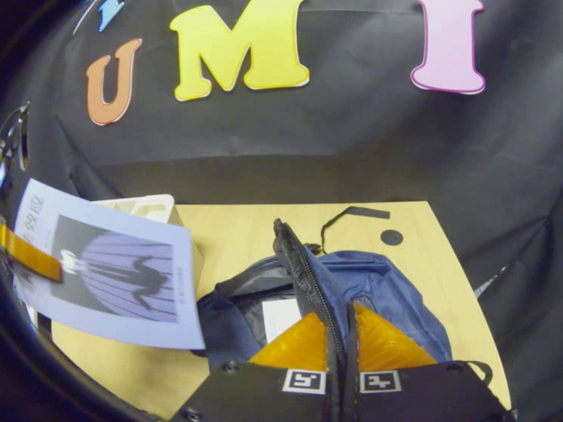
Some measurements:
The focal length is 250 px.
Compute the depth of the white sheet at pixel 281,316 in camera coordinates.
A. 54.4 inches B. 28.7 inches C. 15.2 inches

C

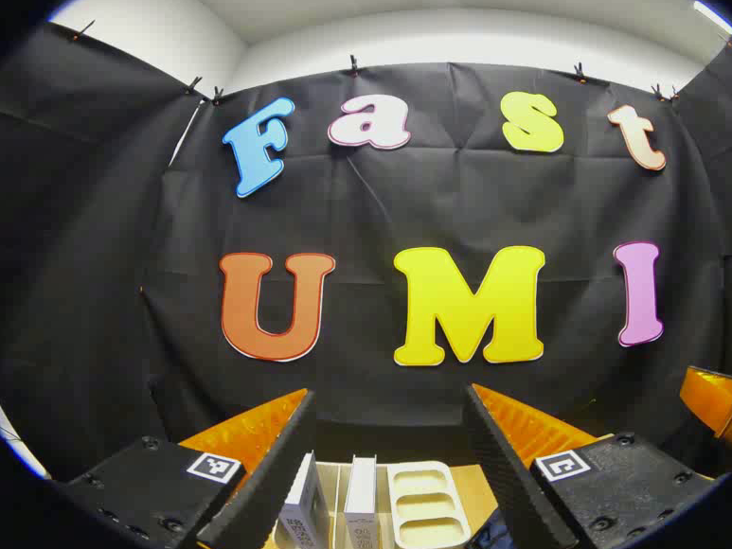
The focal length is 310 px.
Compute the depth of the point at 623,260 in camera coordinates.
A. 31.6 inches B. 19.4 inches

B

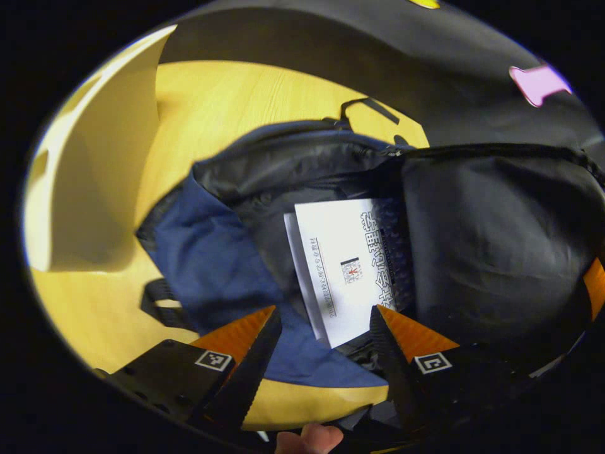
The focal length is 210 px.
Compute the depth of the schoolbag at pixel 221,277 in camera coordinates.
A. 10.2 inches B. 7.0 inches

B

